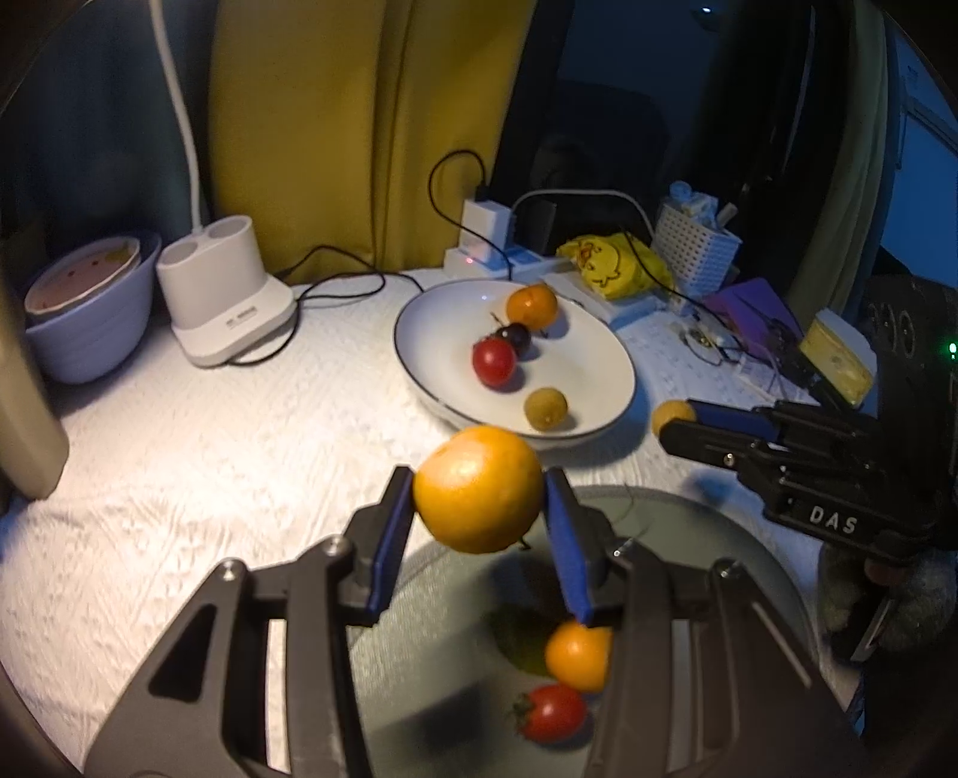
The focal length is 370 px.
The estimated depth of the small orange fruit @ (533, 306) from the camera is 11 inches.
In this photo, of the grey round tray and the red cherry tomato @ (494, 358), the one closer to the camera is the grey round tray.
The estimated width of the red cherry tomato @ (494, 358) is 1 inch.
